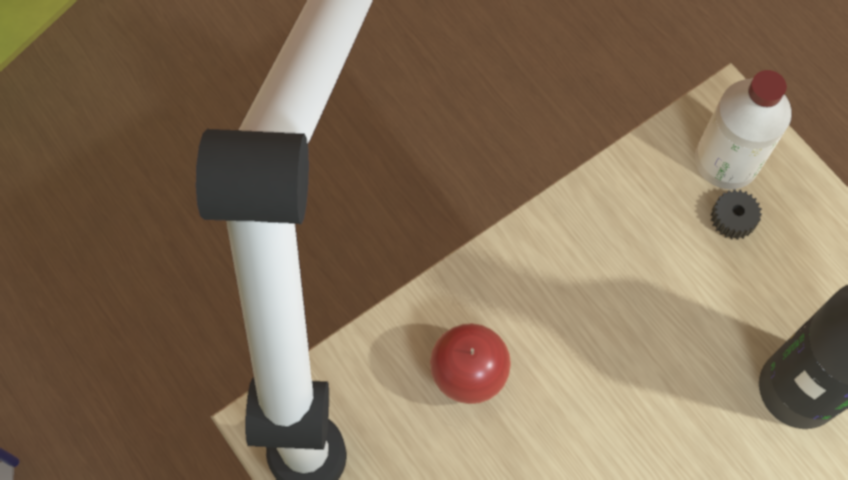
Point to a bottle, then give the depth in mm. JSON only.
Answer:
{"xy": [743, 130], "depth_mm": 1039}

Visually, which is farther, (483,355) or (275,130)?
(483,355)

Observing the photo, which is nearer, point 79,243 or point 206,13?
point 79,243

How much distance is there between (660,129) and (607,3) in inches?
42.84

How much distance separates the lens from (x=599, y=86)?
212.8 cm

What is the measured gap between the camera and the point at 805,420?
1.024 meters

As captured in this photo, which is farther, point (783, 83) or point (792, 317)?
point (792, 317)

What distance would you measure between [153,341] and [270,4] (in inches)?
26.52

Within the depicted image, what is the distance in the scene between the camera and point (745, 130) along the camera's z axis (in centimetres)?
103.8

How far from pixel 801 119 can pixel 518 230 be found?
1162 millimetres

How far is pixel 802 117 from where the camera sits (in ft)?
6.908

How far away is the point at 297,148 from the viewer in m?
0.655

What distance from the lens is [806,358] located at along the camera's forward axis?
3.076 ft

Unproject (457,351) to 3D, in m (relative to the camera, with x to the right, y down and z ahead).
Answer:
(0.029, 0.096, 1.011)

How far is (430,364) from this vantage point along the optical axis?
1.037 metres

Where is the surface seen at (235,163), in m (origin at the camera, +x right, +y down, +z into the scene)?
(-0.104, -0.042, 0.650)

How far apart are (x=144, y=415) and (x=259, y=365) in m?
1.170

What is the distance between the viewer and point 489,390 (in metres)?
1.015
